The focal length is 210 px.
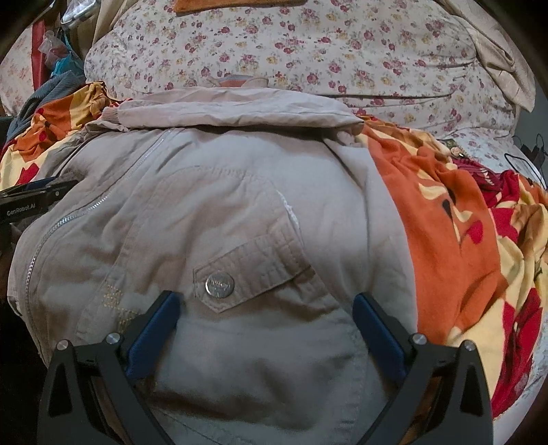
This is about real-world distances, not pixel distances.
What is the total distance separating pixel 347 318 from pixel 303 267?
0.126 feet

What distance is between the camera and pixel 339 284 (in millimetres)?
112

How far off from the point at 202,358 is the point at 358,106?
0.47 meters

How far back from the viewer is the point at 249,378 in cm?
8.1

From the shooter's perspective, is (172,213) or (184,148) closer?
(172,213)

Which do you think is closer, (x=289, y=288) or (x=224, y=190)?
(x=289, y=288)

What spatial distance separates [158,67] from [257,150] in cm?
54.7

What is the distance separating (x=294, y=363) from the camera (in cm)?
8.5

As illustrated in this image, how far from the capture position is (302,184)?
152mm

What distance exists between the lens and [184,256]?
116 mm

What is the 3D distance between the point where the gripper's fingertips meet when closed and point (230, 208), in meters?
0.06

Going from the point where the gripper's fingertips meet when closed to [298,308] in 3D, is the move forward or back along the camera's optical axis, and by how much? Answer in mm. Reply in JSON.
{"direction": "back", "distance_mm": 25}

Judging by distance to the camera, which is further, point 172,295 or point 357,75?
point 357,75

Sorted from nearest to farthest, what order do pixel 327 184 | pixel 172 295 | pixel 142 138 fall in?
pixel 172 295, pixel 327 184, pixel 142 138

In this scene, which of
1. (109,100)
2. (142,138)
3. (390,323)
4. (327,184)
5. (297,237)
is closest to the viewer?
(390,323)

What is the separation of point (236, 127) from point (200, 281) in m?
0.18

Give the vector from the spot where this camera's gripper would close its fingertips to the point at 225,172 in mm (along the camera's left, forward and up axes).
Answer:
(31, 22, 83)

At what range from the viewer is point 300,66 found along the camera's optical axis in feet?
1.12

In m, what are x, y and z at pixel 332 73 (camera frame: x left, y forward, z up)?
(-0.140, 0.331, 0.337)

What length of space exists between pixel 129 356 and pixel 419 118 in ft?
1.79

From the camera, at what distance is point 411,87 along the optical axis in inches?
11.48

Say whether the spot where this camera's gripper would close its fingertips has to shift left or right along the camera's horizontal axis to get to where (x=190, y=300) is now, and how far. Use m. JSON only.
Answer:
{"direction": "left", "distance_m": 0.042}

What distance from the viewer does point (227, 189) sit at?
0.14 metres

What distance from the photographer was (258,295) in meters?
0.11

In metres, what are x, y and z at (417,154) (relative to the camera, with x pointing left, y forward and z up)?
(-0.199, 0.208, 0.104)

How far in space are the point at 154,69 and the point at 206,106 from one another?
433mm

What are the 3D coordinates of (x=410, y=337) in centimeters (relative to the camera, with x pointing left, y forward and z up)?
(-5.7, 6.1, -4.1)
